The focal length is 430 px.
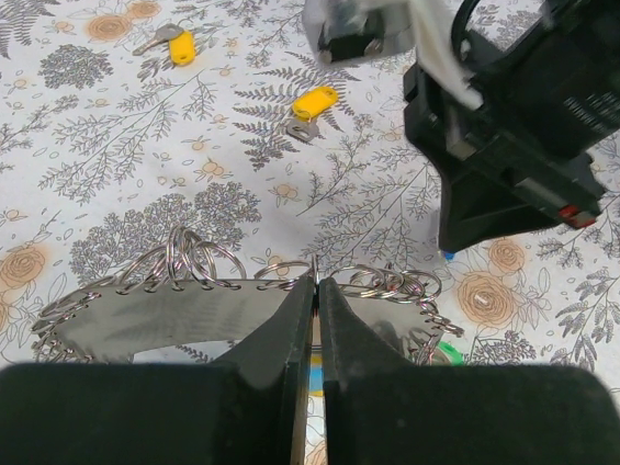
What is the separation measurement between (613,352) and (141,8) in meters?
0.500

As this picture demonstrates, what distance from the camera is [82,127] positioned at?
1.127 feet

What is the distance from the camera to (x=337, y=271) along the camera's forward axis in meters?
0.291

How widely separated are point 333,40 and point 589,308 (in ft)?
0.851

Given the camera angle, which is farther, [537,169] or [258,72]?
[258,72]

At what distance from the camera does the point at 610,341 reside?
0.275 m

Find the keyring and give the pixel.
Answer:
(171,258)

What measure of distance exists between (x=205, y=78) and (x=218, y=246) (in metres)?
0.172

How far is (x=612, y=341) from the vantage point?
0.903 ft

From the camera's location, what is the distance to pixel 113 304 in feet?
0.547

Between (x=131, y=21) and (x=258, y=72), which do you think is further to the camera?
(x=131, y=21)

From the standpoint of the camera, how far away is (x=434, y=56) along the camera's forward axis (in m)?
0.160

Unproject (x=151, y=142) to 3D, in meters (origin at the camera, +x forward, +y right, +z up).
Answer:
(0.340, -0.124, 0.071)

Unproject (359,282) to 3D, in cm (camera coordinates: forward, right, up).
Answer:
(28.6, 3.3, -3.4)

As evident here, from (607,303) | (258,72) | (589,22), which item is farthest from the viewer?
(258,72)

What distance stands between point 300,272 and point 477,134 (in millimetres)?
163

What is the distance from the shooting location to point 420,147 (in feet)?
0.615

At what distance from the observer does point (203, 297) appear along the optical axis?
0.162 m
